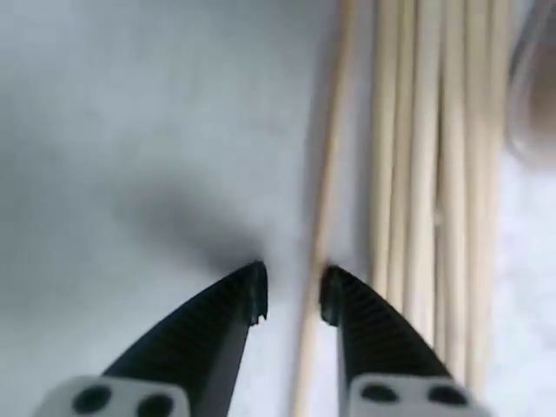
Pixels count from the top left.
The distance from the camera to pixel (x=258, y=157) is 12.2 cm.
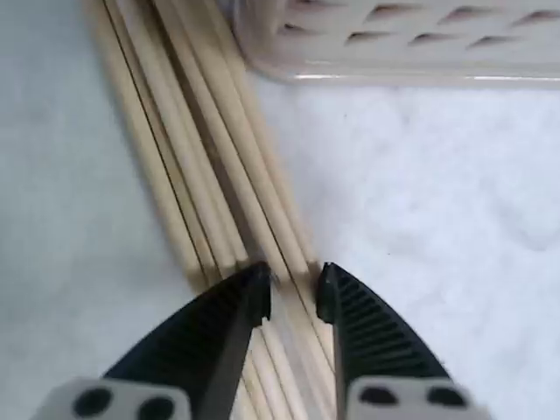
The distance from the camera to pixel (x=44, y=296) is 13.0 cm.
